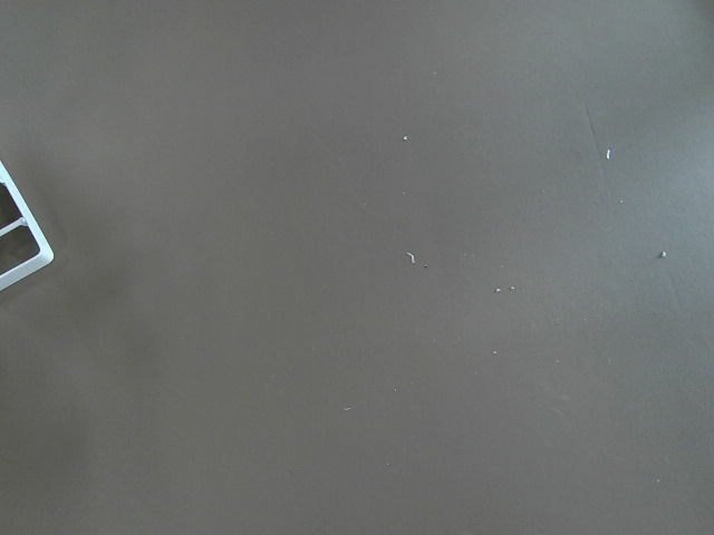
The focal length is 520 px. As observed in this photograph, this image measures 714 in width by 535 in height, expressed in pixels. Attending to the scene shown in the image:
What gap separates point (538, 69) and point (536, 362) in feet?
0.71

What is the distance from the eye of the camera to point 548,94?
38.1 cm

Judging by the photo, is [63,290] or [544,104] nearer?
[63,290]

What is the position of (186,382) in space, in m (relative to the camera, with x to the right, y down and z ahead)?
(-0.102, 0.067, 0.311)

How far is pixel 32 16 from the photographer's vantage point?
362mm

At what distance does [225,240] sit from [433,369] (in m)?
0.16

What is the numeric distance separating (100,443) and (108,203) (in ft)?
0.48

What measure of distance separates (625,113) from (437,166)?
0.15 m

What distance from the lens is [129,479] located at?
0.30 m

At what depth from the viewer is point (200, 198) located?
34.0cm

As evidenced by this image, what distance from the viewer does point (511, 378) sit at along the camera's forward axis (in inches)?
12.90

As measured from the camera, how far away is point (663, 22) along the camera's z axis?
0.41 meters

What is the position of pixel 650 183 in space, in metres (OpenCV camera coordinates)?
(0.209, -0.062, 0.370)

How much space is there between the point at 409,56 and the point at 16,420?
0.35m

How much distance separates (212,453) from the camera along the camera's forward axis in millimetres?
303

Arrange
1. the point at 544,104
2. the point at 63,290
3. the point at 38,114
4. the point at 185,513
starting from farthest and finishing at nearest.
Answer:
1. the point at 544,104
2. the point at 38,114
3. the point at 63,290
4. the point at 185,513

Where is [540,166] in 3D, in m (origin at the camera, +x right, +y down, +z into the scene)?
(0.129, -0.073, 0.366)

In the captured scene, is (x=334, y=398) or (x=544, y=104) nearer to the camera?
(x=334, y=398)

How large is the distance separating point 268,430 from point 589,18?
38.4cm

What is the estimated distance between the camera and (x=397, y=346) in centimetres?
32.7

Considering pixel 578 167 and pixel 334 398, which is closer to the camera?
pixel 334 398

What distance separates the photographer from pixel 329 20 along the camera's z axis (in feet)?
1.25

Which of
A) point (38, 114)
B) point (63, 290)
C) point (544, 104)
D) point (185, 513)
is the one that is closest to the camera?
point (185, 513)
